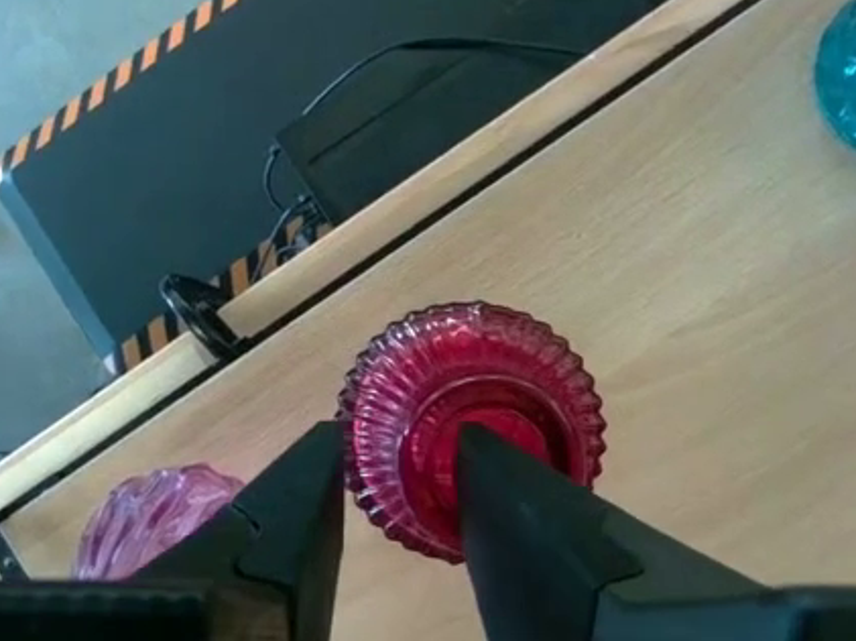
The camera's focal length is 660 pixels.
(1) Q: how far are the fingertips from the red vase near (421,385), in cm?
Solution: about 1.1 cm
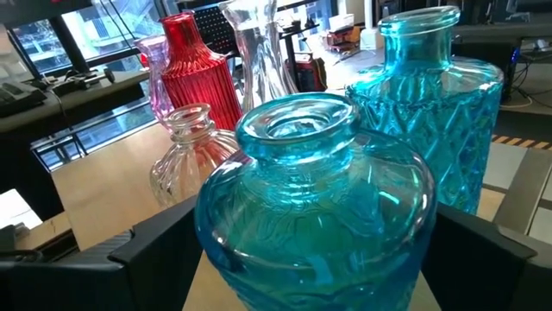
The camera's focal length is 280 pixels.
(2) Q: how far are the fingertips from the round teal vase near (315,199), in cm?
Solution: about 3.7 cm
